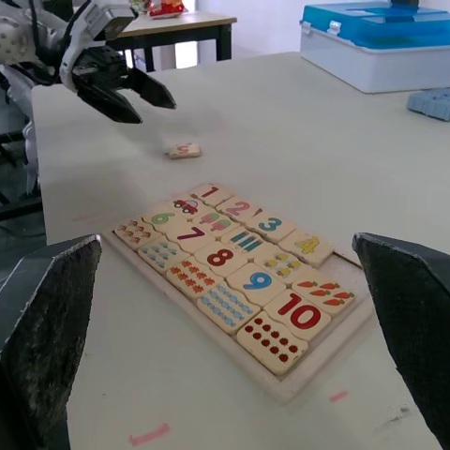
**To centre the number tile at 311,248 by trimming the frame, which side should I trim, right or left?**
Left.

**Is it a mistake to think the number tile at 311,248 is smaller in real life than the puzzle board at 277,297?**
No.

